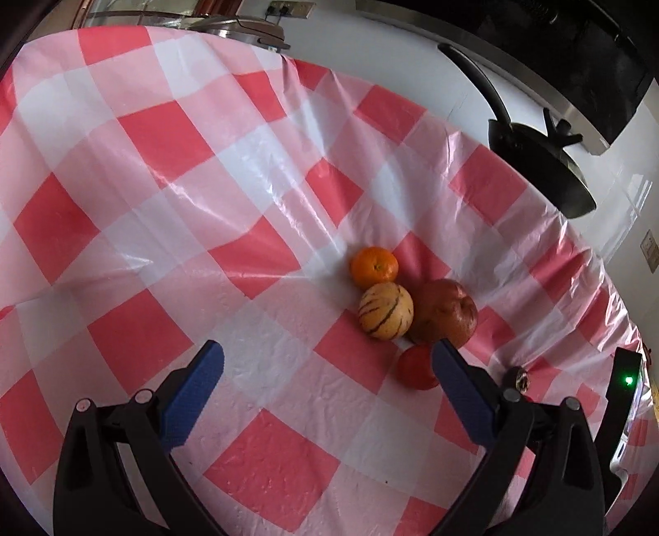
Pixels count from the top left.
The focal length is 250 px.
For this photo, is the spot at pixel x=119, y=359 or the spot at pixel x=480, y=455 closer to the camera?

The spot at pixel x=119, y=359.

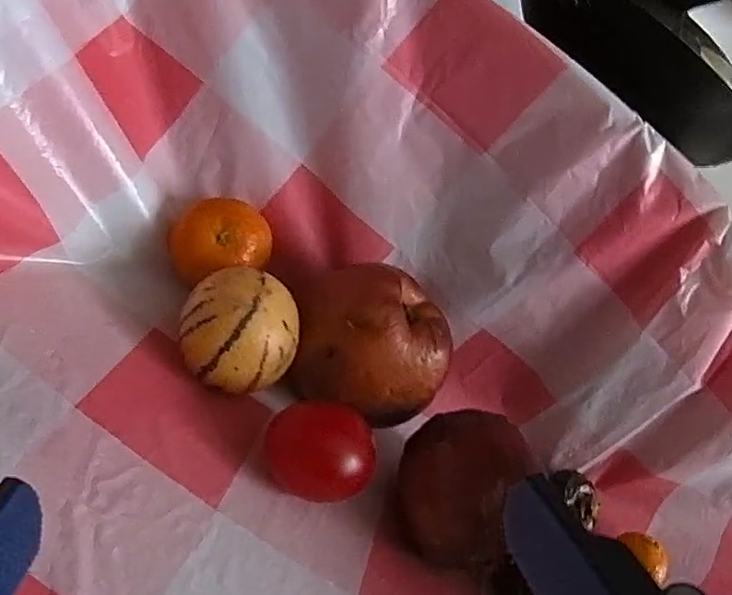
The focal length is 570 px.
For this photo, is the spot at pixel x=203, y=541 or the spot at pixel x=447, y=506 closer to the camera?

The spot at pixel x=203, y=541.

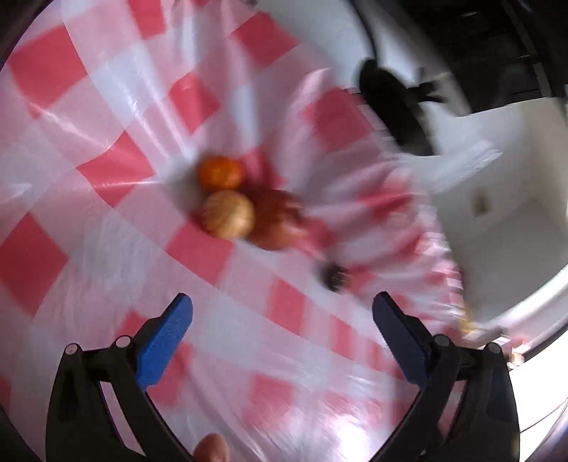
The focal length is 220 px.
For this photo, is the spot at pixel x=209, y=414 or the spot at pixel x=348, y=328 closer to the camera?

The spot at pixel x=209, y=414.

